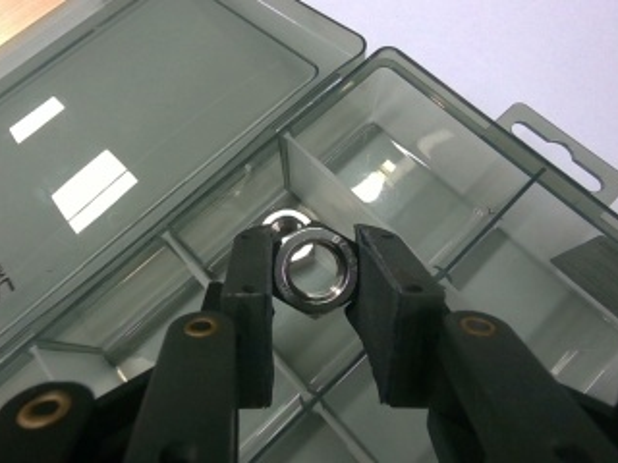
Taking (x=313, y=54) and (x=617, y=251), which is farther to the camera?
(x=313, y=54)

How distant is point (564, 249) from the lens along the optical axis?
0.475ft

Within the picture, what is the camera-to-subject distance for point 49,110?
181 mm

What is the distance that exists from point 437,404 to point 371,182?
0.381 feet

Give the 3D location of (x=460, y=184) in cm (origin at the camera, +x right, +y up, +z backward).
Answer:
(5.7, 1.8, -16.3)

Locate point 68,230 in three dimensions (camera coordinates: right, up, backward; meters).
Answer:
(-0.097, 0.000, -0.161)

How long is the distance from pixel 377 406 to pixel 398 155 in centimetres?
9.7

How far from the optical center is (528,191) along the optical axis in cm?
13.7

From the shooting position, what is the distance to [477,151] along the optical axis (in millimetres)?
142

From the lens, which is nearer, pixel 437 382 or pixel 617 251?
pixel 437 382

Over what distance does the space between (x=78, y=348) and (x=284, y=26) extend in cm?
14.7

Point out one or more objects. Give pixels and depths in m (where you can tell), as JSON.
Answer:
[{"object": "box", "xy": [491, 193], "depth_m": 0.152}, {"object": "nut", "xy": [315, 271]}]

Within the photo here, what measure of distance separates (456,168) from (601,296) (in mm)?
64

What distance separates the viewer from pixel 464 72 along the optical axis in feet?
0.623

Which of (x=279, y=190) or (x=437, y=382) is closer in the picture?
(x=437, y=382)

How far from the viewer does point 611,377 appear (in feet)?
0.481

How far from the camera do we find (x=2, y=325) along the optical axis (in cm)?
13.4

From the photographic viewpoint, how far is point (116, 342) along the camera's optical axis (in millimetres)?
150
